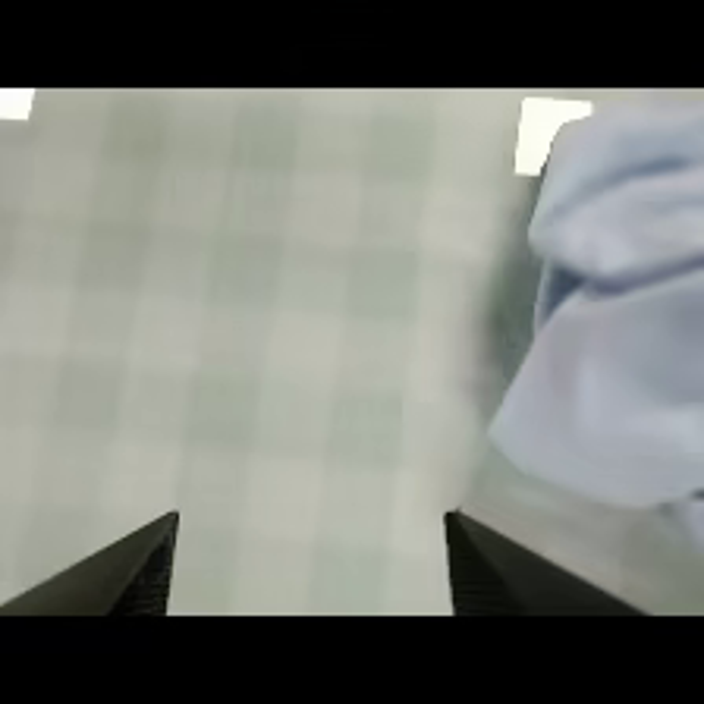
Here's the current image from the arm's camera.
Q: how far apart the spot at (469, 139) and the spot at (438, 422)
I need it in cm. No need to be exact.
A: Going straight from the spot at (469, 139) to the spot at (438, 422) covers 17 cm.
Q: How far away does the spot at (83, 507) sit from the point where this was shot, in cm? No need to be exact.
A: Measured from the camera, the spot at (83, 507) is 38 cm away.
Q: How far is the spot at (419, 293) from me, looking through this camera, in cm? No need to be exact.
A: The z-distance from the camera to the spot at (419, 293) is 40 cm.
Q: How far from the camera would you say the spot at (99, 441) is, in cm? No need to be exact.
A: The camera sees the spot at (99, 441) at a depth of 39 cm.
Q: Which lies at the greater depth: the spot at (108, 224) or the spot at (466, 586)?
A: As for the spot at (108, 224) and the spot at (466, 586), the farther away is the spot at (108, 224).
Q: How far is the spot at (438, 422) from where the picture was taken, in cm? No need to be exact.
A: The z-distance from the camera to the spot at (438, 422) is 38 cm.
